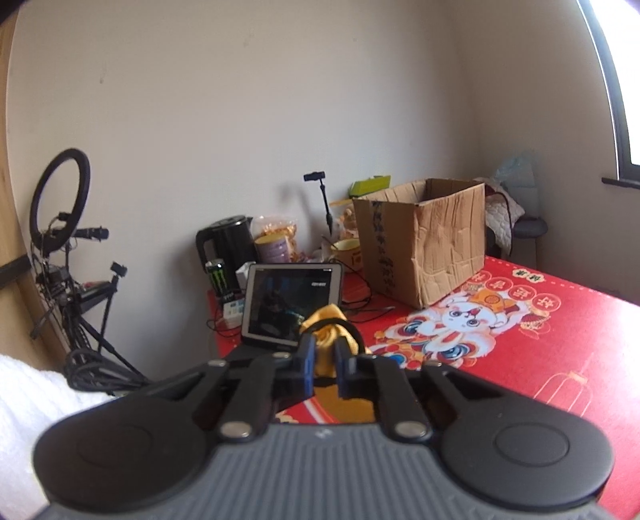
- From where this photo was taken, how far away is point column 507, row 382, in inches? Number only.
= 15.4
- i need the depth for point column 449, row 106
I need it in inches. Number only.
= 51.7
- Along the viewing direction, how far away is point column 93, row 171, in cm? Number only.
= 75.3
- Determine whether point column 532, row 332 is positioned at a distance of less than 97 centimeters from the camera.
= Yes
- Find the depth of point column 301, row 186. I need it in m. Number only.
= 1.110
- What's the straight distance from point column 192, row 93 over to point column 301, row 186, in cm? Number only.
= 55.6
